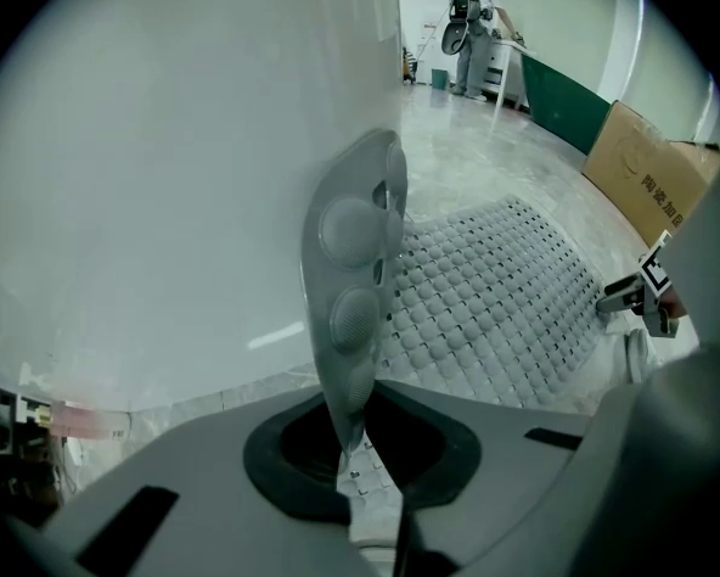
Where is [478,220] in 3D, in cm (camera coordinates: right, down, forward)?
(24.3, -13.8, 32.9)

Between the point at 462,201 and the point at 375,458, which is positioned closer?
the point at 375,458

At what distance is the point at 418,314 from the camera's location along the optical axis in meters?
0.246

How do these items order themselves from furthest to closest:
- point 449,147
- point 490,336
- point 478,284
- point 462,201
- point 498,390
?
1. point 449,147
2. point 462,201
3. point 478,284
4. point 490,336
5. point 498,390

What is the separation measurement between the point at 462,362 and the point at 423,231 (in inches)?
8.96

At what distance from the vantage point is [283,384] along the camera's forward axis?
21.3cm

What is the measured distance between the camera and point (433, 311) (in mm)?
246

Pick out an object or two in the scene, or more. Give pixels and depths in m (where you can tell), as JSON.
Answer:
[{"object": "tub wall", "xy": [142, 205]}, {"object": "mat", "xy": [495, 303], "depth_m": 0.242}]

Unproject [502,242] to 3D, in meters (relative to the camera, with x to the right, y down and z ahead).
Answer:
(0.273, -0.088, 0.298)

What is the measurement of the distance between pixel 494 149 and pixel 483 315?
0.744 metres

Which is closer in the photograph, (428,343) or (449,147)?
(428,343)

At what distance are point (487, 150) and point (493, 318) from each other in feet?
2.263

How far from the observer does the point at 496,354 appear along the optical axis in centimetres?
20.8

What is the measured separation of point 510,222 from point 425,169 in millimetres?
255

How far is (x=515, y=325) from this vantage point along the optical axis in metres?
0.223

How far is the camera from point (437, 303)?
0.825 feet

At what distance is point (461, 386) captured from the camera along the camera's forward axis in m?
0.194

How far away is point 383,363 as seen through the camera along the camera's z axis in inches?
8.54
